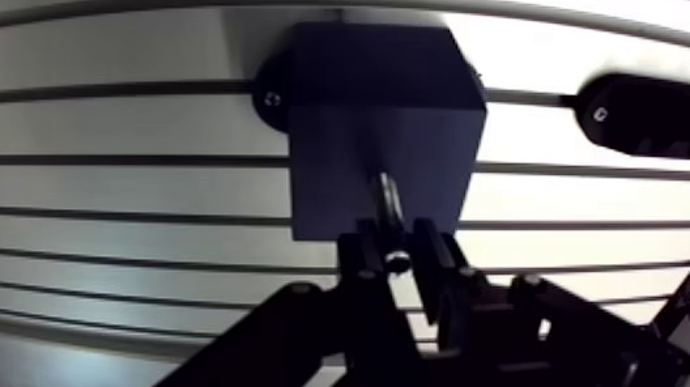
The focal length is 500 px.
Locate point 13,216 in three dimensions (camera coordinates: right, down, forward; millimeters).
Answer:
(-246, 18, 315)

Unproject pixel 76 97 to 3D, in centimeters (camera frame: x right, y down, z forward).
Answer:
(-15.1, -5.5, 25.0)

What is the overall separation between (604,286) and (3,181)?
477 mm

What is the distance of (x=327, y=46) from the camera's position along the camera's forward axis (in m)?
0.21

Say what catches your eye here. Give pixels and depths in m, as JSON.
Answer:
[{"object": "dark block", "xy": [382, 81], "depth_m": 0.190}, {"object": "bolt", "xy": [390, 216], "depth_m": 0.183}, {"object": "black oval holder", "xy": [647, 115], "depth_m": 0.232}]

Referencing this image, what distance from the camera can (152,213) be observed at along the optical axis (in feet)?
1.05

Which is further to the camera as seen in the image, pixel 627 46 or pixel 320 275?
pixel 320 275

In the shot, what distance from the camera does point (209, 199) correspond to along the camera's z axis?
0.30m

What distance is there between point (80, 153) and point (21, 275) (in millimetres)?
175

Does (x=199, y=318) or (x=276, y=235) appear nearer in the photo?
(x=276, y=235)

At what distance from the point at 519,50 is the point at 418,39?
59mm

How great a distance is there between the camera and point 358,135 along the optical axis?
18.7 centimetres

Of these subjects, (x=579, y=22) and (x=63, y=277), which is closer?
(x=579, y=22)

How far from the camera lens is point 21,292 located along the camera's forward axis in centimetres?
38.3

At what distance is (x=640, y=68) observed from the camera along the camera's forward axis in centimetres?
24.1

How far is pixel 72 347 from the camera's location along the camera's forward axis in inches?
16.84

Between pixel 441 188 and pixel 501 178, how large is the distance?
0.11 metres

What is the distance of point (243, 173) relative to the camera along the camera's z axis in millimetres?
291
